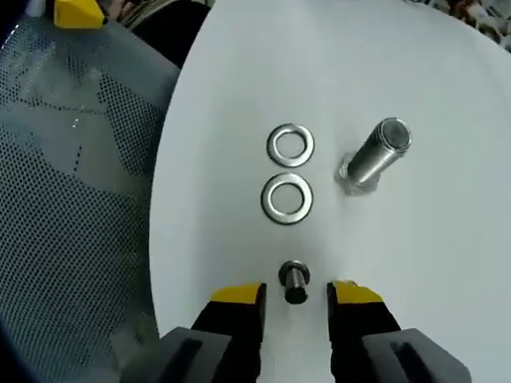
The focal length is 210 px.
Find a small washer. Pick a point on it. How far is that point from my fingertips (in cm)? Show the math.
Where the fingertips would meet: pixel (303, 278), depth ≈ 12.8 cm
Small washer: pixel (287, 128), depth ≈ 16.5 cm
Ahead = object depth - fingertip depth = 16.5 - 12.8 = 3.7 cm
Right of the fingertips ≈ -1.0 cm
Down from the fingertips ≈ -10.7 cm
Distance = sqrt(ahead^2 + right^2 + down^2) = sqrt(3.7^2 + (-1.0)^2 + (-10.7)^2) = 11.4 cm
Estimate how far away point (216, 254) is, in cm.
14.5
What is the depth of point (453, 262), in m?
0.140
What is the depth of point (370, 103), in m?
0.173
